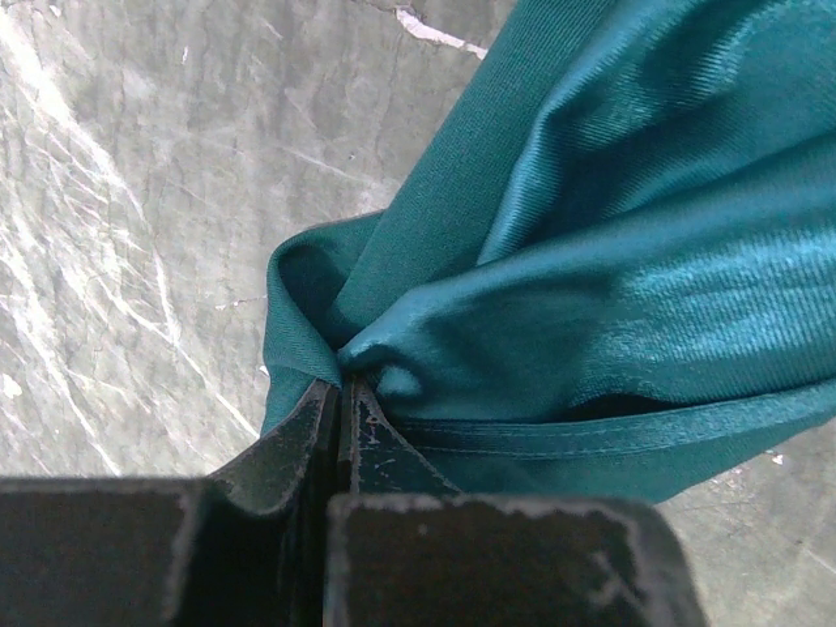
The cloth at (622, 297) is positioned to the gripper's right.
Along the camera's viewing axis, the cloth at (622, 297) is 113 millimeters out.
